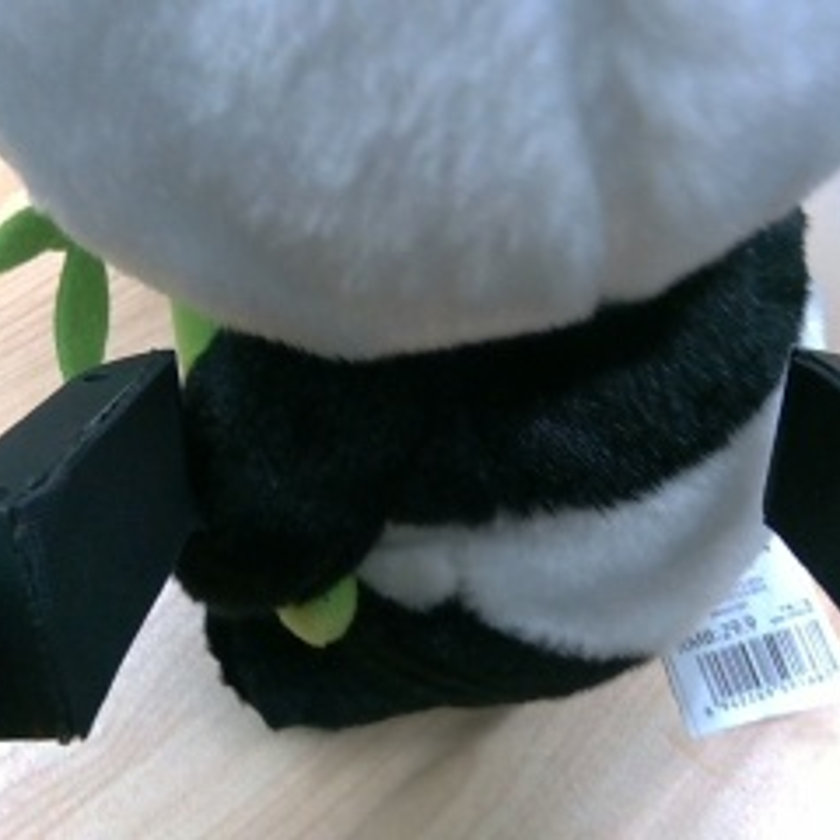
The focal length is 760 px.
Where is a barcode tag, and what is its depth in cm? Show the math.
Location: (761, 663)
Endpoints: (666, 671), (818, 607)
Span in pixels = sqrt((818 - 666)**2 + (671 - 607)**2) = 165 px
Real span ~ 3.8 cm
Distance = focal length * real span / span in pixels = 760 * 3.8 / 165 = 17.5 cm
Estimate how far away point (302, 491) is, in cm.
10.2
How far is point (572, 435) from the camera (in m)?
0.099
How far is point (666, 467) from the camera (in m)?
0.102
